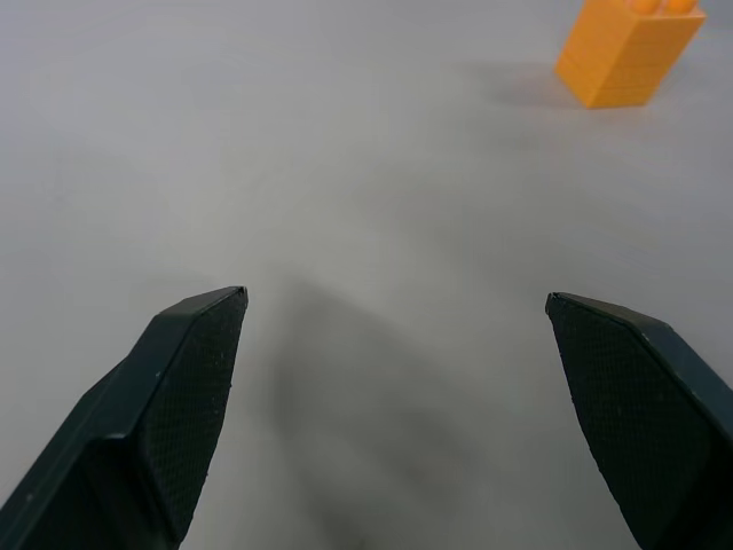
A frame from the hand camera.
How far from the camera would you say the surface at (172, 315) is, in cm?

roughly 7 centimeters

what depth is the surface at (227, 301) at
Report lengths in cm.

roughly 9 centimeters

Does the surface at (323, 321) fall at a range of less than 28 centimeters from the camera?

yes

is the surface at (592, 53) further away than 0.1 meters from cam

yes

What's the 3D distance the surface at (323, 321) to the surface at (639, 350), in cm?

roughly 8 centimeters

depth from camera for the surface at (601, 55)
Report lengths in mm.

roughly 185 millimeters

